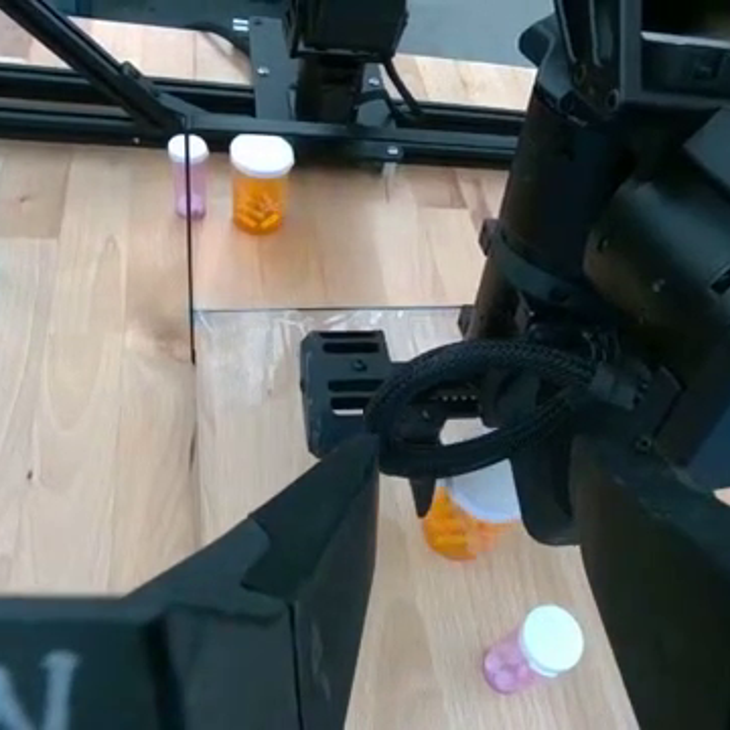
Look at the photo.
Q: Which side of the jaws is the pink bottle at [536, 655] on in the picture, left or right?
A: right
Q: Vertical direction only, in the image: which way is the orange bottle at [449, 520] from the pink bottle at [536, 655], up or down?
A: up
